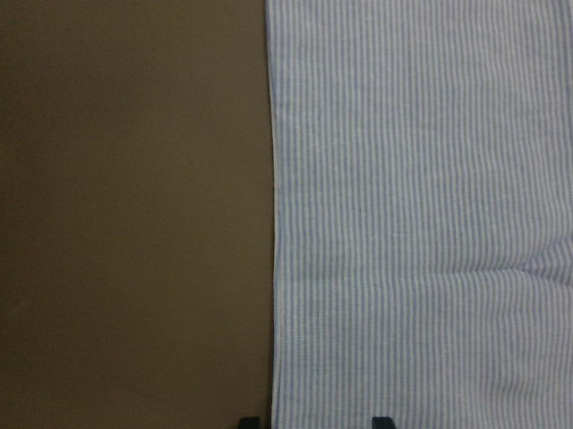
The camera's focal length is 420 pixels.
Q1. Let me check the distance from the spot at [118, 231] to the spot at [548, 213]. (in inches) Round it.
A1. About 6 inches, straight-line.

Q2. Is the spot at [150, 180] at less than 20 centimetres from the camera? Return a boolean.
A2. true

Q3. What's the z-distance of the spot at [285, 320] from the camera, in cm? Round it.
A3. Its depth is about 15 centimetres.

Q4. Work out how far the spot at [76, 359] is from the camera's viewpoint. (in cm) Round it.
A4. About 14 centimetres from the camera.

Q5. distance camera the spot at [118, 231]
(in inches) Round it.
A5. Maybe 6 inches.

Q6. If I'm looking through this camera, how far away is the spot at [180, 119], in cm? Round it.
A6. 15 centimetres or so.

